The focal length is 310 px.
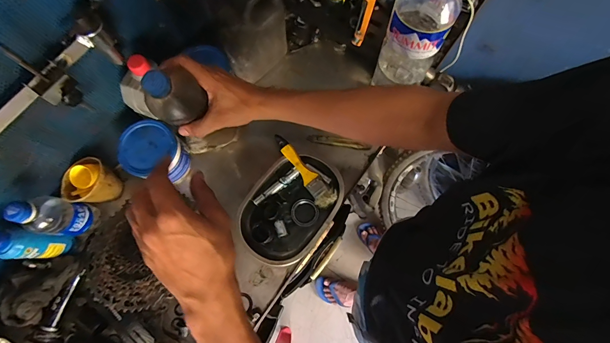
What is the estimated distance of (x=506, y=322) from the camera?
8.92 inches

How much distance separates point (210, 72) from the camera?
0.43 metres

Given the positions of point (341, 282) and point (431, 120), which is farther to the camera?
point (341, 282)

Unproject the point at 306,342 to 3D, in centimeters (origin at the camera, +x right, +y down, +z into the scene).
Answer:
(0.7, 71.2, 129.5)

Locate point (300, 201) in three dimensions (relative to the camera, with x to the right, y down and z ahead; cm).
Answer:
(-0.8, 5.8, 59.6)

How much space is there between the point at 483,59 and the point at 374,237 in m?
0.80

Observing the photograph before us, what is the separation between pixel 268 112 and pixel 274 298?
1.108 feet

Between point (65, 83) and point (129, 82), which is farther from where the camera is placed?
point (129, 82)

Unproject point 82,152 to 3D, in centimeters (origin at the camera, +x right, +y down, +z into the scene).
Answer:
(-39.1, -3.2, 54.5)

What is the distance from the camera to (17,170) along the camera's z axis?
1.546ft

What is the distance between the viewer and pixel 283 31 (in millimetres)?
623

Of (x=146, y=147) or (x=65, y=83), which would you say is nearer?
(x=65, y=83)

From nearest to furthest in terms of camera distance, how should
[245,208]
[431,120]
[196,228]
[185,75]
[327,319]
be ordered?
[196,228] < [431,120] < [185,75] < [245,208] < [327,319]

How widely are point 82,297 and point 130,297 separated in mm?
108

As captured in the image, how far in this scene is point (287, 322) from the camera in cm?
133.0

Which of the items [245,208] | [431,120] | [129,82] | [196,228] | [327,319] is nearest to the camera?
[196,228]

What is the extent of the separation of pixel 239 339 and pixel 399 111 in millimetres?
311

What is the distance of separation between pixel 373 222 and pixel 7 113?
123.2 centimetres

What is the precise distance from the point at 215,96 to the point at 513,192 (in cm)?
37.1

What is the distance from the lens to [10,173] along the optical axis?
463 millimetres

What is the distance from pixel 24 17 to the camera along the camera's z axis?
376 millimetres

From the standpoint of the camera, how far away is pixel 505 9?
76.7 centimetres

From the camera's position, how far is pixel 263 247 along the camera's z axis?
0.57 m
